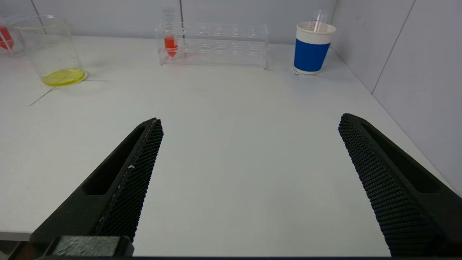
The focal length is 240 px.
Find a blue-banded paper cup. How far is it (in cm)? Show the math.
Location: (313, 40)
Edges: (312, 74), (316, 31)
Size in the image = √((316 − 312)² + (74 − 31)²) = 43 px
True size ≈ 8.9 cm
Depth = focal length × true size / size in the image = 240 × 8.9 / 43 = 49.7 cm
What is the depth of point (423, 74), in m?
0.327
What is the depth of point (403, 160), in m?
0.088
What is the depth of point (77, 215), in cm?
6.9
